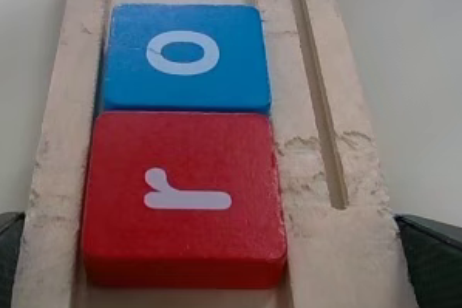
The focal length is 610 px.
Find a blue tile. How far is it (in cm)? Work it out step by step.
Pixel: (175, 56)
Edge pixels: (107, 58), (264, 58)
Size in pixels = 264 - 107 = 157 px
Actual size ≈ 3.0 cm
Depth = focal length · actual size / size in pixels = 610 · 3.0 / 157 = 11.7 cm
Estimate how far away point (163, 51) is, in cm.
11.8
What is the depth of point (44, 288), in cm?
8.9
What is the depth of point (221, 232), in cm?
9.0
